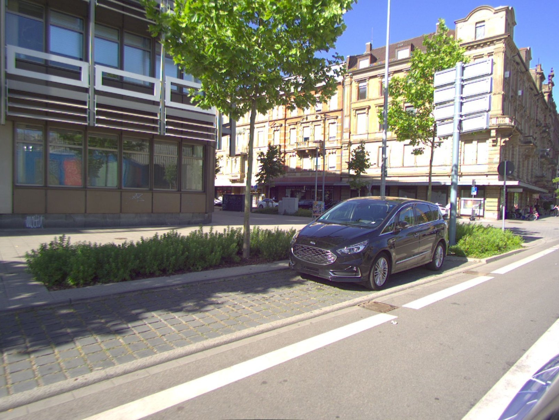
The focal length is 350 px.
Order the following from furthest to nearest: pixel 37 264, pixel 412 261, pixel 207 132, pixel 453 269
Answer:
1. pixel 207 132
2. pixel 453 269
3. pixel 412 261
4. pixel 37 264

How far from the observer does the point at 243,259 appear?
26.2 ft

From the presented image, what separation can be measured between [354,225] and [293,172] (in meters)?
41.1

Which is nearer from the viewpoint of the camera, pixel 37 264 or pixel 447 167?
pixel 37 264

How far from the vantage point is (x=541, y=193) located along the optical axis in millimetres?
49306

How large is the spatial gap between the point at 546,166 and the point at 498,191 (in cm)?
3447

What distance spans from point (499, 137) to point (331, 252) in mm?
33298

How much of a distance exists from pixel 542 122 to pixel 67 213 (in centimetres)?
5913

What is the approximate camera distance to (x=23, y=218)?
11461 millimetres

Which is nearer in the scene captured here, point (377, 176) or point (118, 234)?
point (118, 234)

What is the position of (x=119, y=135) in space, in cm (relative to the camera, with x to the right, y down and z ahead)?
(-629, -281, 1332)

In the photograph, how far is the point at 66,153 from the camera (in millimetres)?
16861

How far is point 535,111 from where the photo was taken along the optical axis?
46367 millimetres

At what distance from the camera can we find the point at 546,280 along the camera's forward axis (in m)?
7.46

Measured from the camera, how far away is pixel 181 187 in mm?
15030

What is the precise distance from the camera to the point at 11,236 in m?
9.71

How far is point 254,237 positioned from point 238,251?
26.7 inches

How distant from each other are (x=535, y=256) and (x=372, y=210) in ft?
18.4

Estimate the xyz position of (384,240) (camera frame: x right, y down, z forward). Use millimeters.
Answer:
(1900, 534, 6387)

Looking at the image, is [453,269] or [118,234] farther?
[118,234]

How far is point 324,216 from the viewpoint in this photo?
763cm

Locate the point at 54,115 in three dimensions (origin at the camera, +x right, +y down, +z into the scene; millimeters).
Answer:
(-7945, -3203, 11849)

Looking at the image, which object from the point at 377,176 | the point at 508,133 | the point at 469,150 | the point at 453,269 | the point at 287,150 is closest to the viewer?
the point at 453,269
